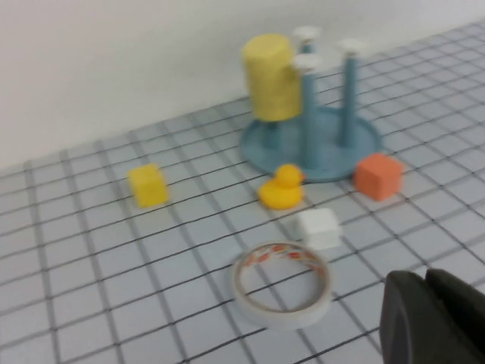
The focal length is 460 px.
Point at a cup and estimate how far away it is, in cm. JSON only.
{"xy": [272, 76], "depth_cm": 53.3}
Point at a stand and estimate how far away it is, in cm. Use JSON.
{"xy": [365, 145], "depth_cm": 61.2}
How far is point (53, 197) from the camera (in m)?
0.57
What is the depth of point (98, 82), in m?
0.64
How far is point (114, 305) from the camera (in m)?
0.42
